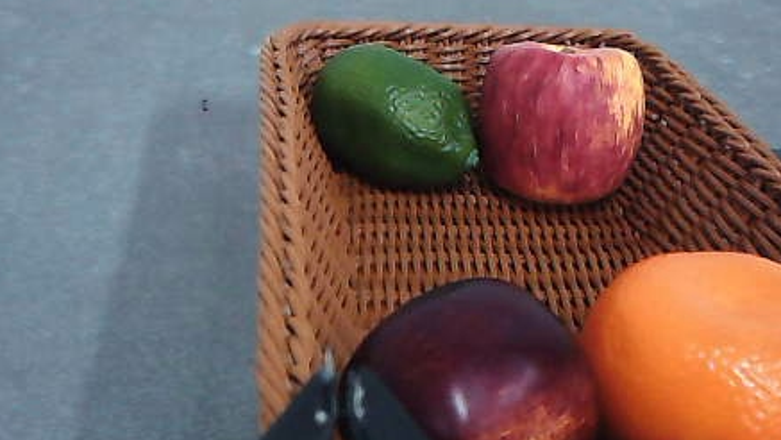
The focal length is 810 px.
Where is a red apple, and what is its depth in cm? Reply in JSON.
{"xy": [563, 106], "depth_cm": 33.2}
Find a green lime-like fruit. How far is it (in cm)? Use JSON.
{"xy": [392, 118], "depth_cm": 35.0}
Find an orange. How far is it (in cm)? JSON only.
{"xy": [733, 371], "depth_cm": 20.8}
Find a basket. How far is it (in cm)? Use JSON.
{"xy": [349, 249], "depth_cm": 33.5}
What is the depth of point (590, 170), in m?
0.34
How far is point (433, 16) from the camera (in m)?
0.61
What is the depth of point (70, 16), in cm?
56.9
